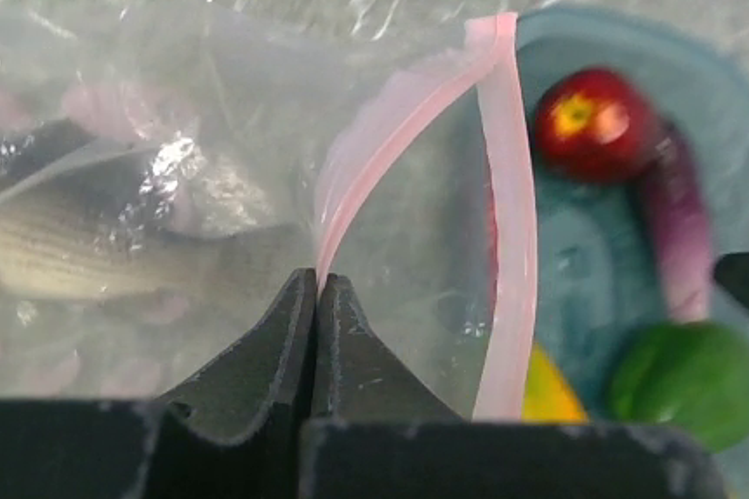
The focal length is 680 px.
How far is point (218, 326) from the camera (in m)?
0.356
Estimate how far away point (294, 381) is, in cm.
8.8
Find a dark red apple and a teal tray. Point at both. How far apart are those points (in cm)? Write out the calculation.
Dark red apple: at (595, 126), depth ≈ 40.1 cm
Teal tray: at (600, 291), depth ≈ 46.7 cm
Gap in the image plane ≈ 10.9 cm
Depth gap = 46.7 - 40.1 = 6.6 cm
Straight-line distance = sqrt(gap in the image plane^2 + depth gap^2) = sqrt(10.9^2 + 6.6^2) = 12.7 cm
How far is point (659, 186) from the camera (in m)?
0.460
